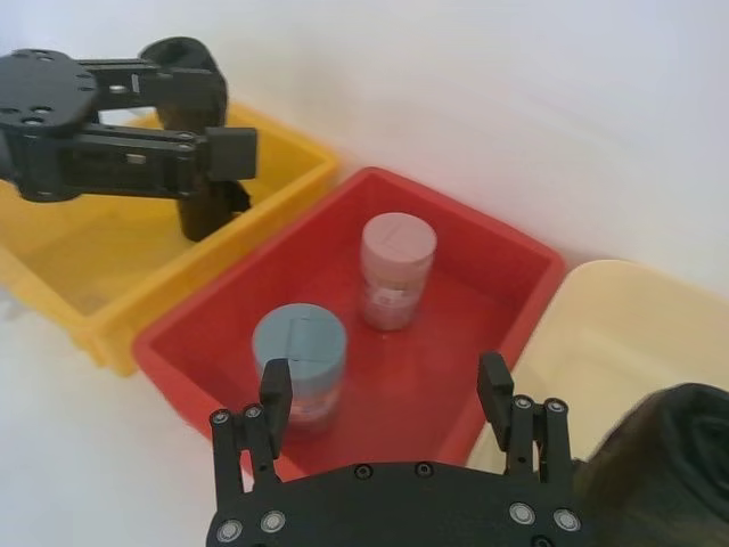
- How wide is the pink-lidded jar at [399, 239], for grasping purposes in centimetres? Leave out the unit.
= 4.5
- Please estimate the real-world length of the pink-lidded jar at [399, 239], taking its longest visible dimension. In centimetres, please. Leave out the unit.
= 9.0
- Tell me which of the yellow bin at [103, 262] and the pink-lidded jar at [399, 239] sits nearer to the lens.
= pink-lidded jar
